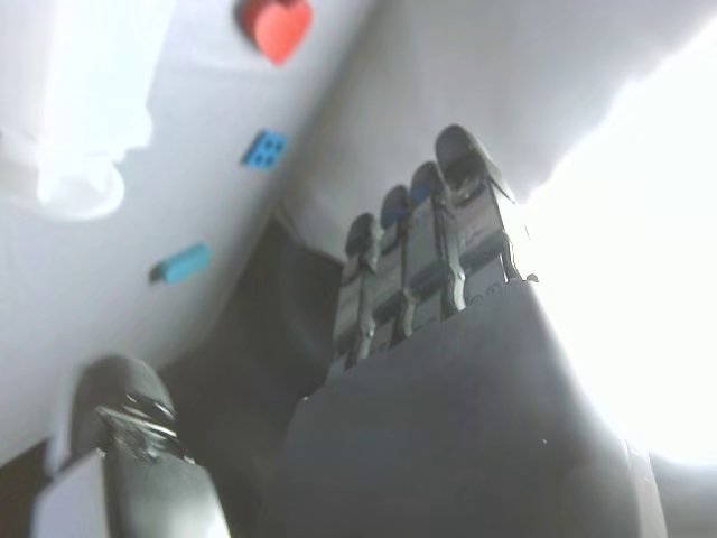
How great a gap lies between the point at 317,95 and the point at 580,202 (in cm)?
35.2

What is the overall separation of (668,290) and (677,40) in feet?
0.963

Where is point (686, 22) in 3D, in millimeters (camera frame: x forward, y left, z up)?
(382, -324, 282)

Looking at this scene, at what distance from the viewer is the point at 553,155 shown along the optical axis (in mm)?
461

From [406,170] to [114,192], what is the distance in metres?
0.361

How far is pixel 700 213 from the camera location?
0.437 meters

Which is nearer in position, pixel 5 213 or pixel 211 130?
pixel 5 213

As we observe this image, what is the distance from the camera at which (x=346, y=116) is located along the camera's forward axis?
0.497 m

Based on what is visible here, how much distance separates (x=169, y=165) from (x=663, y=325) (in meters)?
0.624

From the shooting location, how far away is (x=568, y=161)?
46.0cm

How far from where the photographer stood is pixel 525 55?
0.433m

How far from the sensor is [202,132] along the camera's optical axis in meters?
0.334

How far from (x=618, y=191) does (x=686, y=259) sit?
0.123 meters

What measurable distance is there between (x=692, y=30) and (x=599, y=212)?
0.208 m

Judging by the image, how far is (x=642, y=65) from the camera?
0.407 m

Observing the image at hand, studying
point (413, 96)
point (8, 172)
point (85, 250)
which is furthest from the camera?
point (413, 96)

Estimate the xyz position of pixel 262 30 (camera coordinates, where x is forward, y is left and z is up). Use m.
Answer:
(0.279, 0.092, 0.195)

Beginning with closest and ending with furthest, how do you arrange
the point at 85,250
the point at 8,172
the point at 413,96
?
the point at 8,172 → the point at 85,250 → the point at 413,96

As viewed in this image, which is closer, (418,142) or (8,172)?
(8,172)

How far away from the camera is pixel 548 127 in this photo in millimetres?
452

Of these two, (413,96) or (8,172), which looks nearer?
(8,172)

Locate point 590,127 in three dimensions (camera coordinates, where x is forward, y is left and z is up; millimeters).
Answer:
(441, -249, 191)

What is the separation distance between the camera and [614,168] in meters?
0.449
